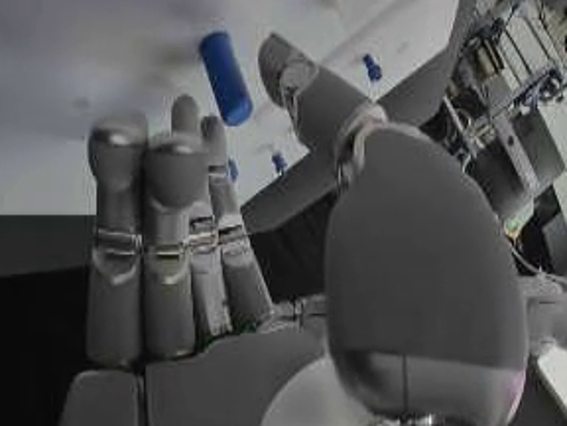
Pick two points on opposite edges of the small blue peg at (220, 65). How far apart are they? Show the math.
Actual span ~ 4.2 cm
Edge pixels: (210, 35), (241, 122)
Span in the image = sqrt((241 - 210)**2 + (122 - 35)**2) = 92 px
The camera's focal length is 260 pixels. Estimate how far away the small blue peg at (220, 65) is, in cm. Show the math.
Depth = focal length * actual span / span in the image = 260 * 4.2 / 92 = 11.9 cm
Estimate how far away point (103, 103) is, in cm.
13.1
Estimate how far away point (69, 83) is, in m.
0.106
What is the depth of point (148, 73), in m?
0.135
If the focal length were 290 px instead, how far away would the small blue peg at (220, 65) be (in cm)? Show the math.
Depth = focal length * actual span / span in the image = 290 * 4.2 / 92 = 13.2 cm
